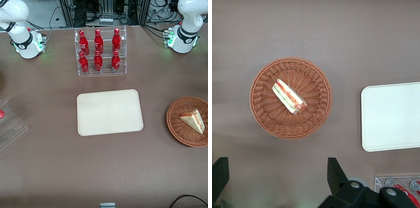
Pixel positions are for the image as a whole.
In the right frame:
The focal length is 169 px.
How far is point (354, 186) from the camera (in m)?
0.097
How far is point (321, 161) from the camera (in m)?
0.666
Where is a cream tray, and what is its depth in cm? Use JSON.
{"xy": [394, 117], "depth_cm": 63.4}
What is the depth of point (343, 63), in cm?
60.8
